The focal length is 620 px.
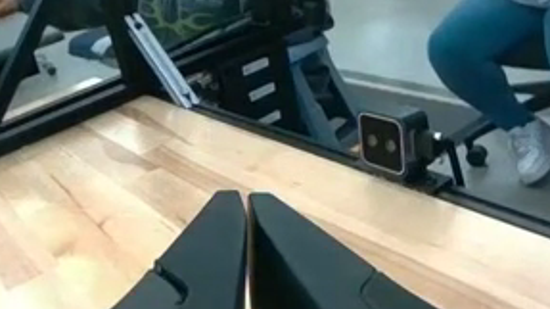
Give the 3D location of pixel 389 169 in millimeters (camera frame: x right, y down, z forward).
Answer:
(87, 11, 503)

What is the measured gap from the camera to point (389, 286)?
0.243 feet

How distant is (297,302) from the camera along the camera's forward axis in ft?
0.24

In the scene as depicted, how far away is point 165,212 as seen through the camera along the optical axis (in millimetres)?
537

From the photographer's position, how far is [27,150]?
739 mm

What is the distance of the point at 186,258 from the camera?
78mm

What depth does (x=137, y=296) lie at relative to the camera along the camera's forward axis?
0.07 m

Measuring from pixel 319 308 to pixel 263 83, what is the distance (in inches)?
37.33

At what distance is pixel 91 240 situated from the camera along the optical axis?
52.3 centimetres

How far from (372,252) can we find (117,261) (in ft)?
0.65

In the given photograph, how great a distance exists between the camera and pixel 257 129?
0.64m

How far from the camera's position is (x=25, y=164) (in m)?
0.70

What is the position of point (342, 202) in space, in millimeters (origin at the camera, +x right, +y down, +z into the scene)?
(48, 35, 485)

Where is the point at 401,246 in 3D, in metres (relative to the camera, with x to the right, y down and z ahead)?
(0.080, 0.059, 0.423)

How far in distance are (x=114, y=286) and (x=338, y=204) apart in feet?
0.59
